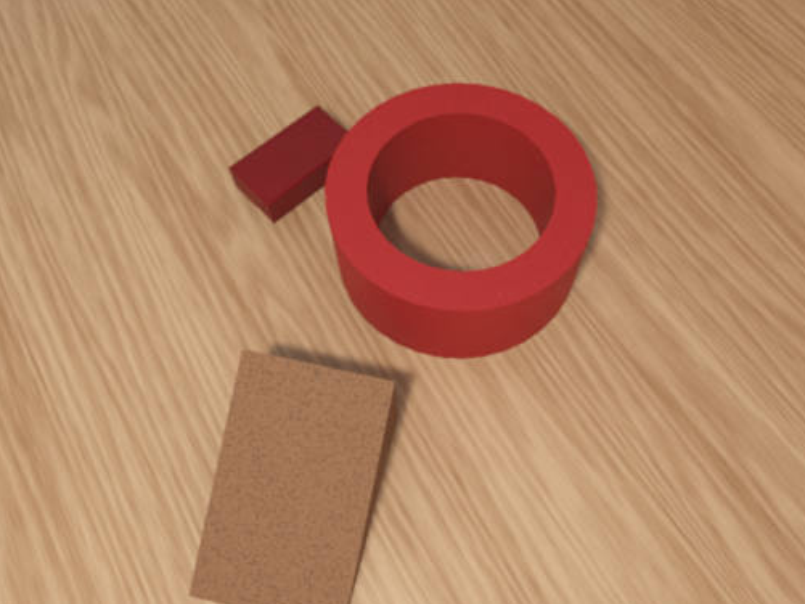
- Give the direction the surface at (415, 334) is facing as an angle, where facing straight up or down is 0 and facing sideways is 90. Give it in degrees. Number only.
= 90
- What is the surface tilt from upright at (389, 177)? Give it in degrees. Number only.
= 0
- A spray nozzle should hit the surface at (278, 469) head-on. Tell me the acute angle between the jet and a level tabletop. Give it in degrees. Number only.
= 65
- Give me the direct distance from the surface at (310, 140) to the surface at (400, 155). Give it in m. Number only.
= 0.05
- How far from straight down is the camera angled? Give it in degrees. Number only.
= 26
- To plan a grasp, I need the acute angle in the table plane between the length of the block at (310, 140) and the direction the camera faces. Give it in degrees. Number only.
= 51
